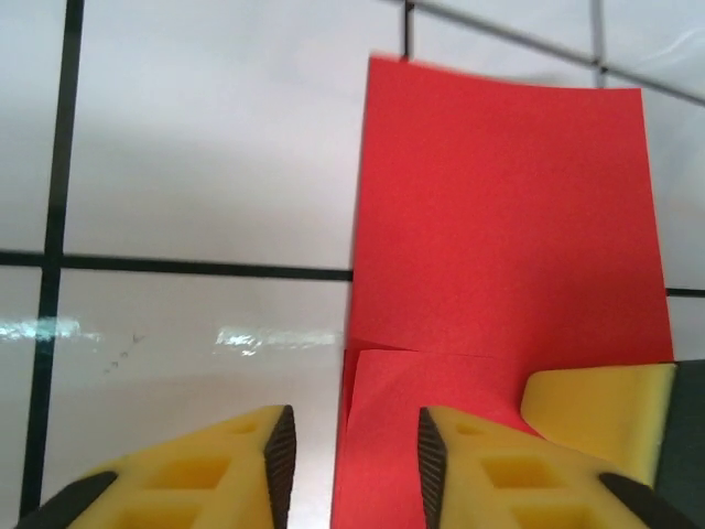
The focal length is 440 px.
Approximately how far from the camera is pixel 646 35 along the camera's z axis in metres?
0.210

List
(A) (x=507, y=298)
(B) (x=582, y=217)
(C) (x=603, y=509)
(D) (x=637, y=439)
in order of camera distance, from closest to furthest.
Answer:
(C) (x=603, y=509) → (D) (x=637, y=439) → (A) (x=507, y=298) → (B) (x=582, y=217)

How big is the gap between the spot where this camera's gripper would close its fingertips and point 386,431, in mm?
47

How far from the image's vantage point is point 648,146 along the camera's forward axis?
0.666 feet

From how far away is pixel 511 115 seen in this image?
6.70 inches

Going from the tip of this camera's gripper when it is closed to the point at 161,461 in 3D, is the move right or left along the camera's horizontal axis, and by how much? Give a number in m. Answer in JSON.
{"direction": "left", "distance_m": 0.032}

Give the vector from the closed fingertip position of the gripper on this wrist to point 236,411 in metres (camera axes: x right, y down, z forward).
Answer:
(-0.033, 0.006, 0.026)

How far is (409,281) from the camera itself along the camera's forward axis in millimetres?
145

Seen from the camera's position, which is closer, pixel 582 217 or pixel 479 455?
pixel 479 455

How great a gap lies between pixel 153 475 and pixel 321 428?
67mm

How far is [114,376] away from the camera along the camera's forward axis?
109 mm

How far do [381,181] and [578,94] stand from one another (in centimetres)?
10.8

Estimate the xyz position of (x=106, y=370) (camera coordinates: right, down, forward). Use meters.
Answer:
(-0.061, 0.026, 0.109)

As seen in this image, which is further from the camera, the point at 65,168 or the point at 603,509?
the point at 65,168

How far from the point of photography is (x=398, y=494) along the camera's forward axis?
13.6 cm

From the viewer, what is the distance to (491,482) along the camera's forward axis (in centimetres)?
6.3

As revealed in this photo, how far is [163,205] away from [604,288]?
0.560 ft

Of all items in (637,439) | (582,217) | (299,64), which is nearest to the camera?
(637,439)

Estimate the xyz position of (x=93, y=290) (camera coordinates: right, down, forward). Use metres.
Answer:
(-0.065, 0.006, 0.109)

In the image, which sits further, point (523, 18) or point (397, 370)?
point (523, 18)

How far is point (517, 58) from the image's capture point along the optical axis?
0.175m

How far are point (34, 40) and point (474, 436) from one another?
13.8 cm

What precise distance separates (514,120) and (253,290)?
0.122m

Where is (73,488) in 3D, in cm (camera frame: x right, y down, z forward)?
(-3.9, 3.1, 6.0)

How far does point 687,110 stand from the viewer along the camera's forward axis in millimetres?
218

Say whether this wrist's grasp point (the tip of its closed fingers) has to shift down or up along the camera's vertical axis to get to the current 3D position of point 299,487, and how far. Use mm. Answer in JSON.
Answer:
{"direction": "down", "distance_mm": 29}

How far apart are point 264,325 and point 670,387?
0.103m
